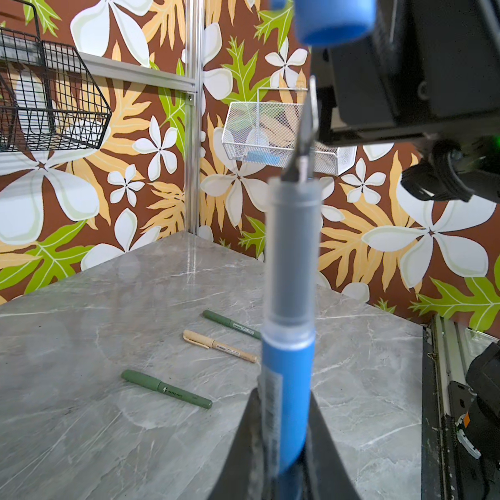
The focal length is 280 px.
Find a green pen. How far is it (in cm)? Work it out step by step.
Location: (135, 377)
Edge pixels: (122, 372), (211, 405)
Size in the image = √((211 − 122)² + (405 − 372)²) = 95 px
Actual size ≈ 13.9 cm
Distance = focal length × actual size / size in the image = 280 × 13.9 / 95 = 41.0 cm
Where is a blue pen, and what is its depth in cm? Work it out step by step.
Location: (293, 386)
Edge pixels: (282, 473), (297, 135)
Size in the image = √((297 − 282)² + (473 − 135)²) = 338 px
Actual size ≈ 7.2 cm
Distance = focal length × actual size / size in the image = 280 × 7.2 / 338 = 6.0 cm
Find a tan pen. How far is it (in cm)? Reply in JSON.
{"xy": [193, 337], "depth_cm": 48.7}
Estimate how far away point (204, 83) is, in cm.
74.6
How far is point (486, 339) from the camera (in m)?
0.61
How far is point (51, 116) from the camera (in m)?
0.46
